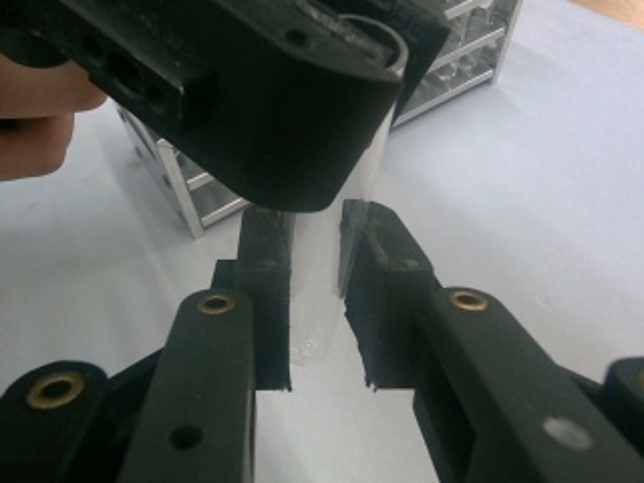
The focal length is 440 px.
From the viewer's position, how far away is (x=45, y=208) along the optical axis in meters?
0.264

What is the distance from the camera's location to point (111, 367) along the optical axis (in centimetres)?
20.1

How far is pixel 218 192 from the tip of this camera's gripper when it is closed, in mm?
143

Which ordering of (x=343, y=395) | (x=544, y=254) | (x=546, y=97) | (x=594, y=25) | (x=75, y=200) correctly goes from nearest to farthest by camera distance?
(x=343, y=395)
(x=544, y=254)
(x=75, y=200)
(x=546, y=97)
(x=594, y=25)

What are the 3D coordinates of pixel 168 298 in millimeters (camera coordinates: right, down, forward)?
(-81, 30, 223)

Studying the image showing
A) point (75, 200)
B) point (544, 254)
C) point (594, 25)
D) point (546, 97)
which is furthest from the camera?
point (594, 25)

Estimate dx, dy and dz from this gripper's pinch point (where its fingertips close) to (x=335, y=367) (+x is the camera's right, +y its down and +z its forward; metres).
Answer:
(0.007, 0.051, 0.088)

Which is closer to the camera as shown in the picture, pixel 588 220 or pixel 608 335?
pixel 608 335

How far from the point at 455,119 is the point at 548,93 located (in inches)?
2.84

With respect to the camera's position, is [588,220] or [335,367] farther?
[588,220]

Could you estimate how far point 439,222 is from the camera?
0.821 feet

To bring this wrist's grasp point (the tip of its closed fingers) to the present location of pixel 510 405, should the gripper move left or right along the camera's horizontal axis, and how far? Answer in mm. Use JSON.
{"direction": "right", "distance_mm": 24}

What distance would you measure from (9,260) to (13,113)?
0.172 metres

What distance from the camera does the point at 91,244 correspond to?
246 mm

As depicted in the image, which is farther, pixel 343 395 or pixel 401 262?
pixel 343 395

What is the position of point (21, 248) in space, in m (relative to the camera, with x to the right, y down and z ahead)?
(-0.180, 0.004, 0.245)

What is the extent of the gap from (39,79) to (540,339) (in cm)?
21.7

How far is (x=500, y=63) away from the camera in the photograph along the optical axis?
0.313 m

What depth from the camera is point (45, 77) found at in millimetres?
105

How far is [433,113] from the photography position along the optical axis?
1.008 ft

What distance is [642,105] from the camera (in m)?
0.306

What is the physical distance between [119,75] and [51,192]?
262mm

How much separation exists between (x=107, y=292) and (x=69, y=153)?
0.130 metres

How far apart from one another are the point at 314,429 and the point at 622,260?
0.577 feet

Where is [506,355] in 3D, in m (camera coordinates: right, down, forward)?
(0.025, 0.016, 0.063)

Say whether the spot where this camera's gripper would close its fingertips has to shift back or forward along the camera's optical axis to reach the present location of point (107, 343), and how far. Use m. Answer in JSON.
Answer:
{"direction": "forward", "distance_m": 0.096}

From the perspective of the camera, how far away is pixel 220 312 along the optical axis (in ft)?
0.228
